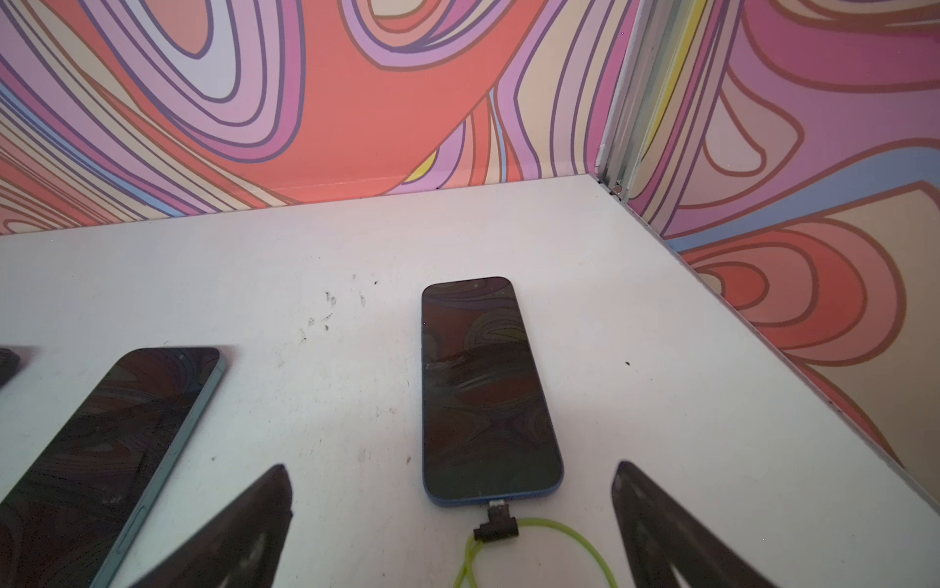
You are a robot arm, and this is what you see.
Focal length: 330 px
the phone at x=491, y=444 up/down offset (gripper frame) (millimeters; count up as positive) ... -57
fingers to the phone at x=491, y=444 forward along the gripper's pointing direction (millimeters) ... 61
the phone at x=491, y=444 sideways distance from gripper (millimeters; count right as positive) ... 19
